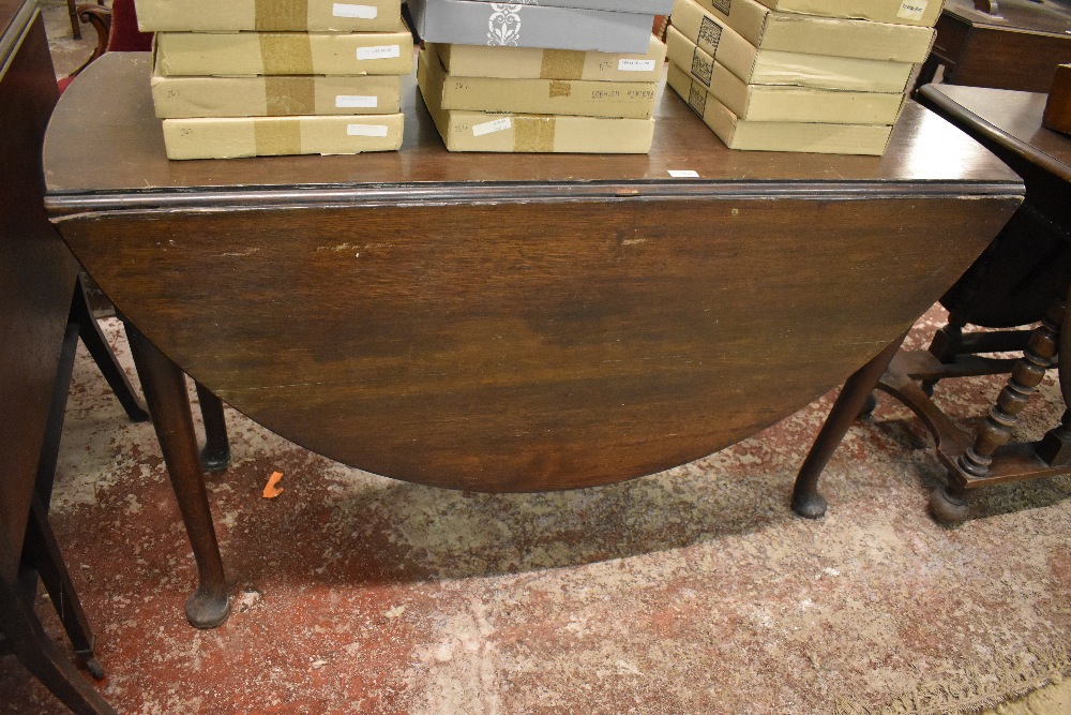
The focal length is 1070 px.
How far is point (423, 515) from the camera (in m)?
1.79
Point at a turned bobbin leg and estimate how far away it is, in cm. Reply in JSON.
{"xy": [1014, 393], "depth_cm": 180.3}
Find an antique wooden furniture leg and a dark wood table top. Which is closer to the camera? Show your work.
Antique wooden furniture leg: at (184, 476), depth: about 144.6 cm
Dark wood table top: at (517, 281), depth: about 128.8 cm
Compare the depths: 128.8 < 144.6
Answer: dark wood table top
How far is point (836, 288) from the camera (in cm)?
142.8
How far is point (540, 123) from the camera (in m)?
1.31
